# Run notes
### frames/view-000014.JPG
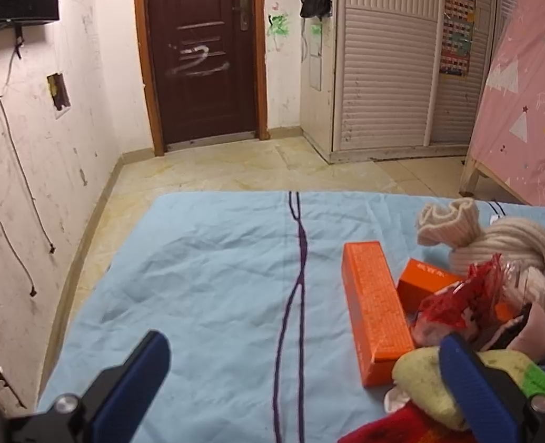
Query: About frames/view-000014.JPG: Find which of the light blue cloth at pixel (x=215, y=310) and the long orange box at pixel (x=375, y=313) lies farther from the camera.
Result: the light blue cloth
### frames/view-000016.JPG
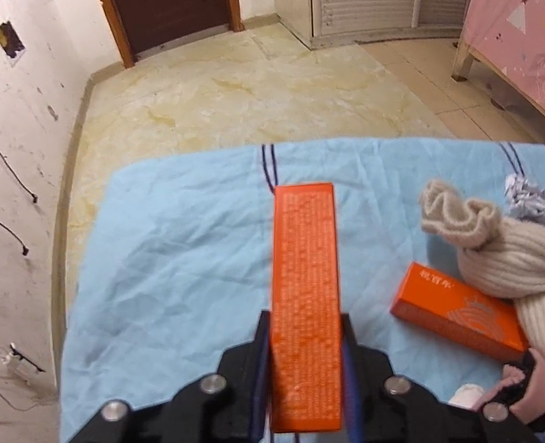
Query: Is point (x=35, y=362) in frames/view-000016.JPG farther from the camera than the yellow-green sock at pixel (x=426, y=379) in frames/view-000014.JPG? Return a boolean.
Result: true
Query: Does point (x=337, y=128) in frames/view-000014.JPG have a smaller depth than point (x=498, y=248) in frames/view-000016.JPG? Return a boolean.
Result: false
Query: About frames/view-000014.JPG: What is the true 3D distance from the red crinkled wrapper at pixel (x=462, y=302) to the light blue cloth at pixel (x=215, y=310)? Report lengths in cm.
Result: approx. 13.7 cm
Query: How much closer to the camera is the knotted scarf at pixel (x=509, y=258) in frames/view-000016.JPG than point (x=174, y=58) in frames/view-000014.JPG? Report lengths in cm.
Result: 194.2 cm
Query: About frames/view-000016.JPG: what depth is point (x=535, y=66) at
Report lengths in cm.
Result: approx. 97.1 cm
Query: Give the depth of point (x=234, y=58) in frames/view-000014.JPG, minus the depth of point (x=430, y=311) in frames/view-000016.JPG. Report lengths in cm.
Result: 202.1 cm
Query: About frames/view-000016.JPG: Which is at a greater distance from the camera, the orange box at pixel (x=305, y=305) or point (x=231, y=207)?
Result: point (x=231, y=207)
